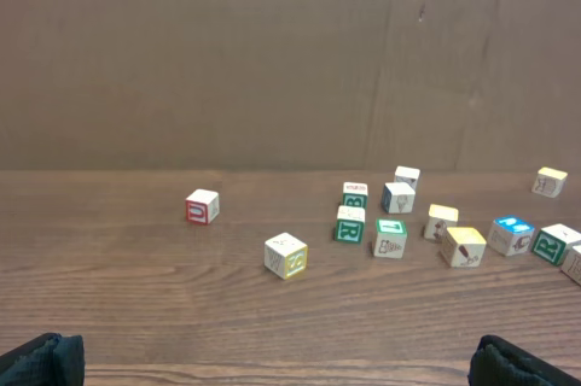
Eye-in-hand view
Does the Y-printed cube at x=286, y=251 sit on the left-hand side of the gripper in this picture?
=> nope
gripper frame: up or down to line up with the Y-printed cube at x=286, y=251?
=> down
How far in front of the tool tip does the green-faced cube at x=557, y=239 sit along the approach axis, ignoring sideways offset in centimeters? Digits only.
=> 28.1
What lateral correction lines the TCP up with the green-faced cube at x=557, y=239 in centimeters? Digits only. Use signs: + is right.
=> 30.5
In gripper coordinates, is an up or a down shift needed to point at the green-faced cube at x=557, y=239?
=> down
